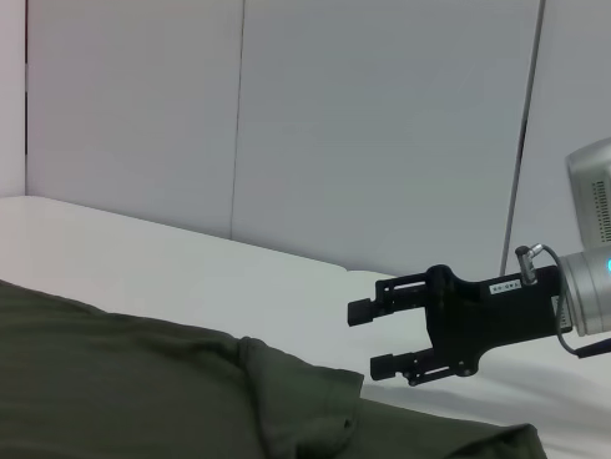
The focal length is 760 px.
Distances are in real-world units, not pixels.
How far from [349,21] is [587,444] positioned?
0.571m

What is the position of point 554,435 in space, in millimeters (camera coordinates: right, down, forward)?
(171, 143, 523)

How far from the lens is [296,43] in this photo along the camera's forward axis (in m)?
0.943

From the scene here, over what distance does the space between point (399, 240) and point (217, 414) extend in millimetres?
455

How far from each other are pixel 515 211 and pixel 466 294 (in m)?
0.345

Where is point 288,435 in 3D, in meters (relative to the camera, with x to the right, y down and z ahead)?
(-0.010, 0.127, 0.467)

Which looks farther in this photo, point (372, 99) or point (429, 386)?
point (372, 99)

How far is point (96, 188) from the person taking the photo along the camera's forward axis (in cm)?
114.0

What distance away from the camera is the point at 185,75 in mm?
1031

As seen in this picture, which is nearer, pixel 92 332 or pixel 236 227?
pixel 92 332

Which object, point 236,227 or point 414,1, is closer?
point 414,1

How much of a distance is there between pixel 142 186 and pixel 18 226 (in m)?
0.180

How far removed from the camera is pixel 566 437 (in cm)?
52.2

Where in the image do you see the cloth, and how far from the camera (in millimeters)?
[112, 438], 464 millimeters

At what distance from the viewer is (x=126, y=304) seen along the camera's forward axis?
0.727m

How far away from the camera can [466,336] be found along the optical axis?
52.2cm

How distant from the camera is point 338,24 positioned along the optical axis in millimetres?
913

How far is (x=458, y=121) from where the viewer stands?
2.816 feet
